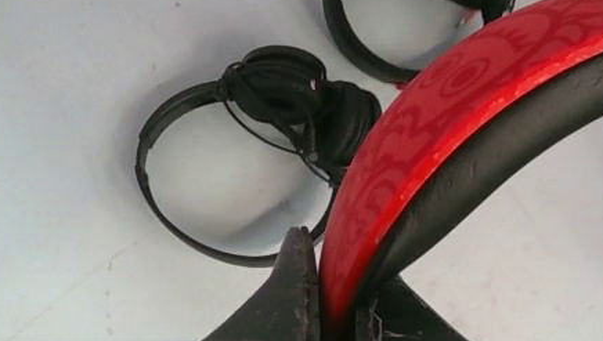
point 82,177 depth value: 45.5 cm
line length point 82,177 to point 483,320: 34.1 cm
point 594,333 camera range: 51.0 cm
